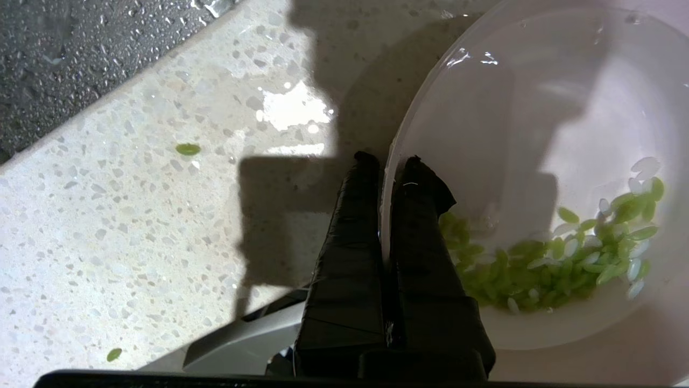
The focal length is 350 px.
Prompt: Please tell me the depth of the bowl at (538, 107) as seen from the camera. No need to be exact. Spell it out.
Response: fourteen centimetres

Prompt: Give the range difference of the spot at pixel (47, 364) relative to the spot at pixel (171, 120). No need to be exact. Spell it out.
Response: four centimetres

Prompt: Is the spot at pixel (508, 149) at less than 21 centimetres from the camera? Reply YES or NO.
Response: YES

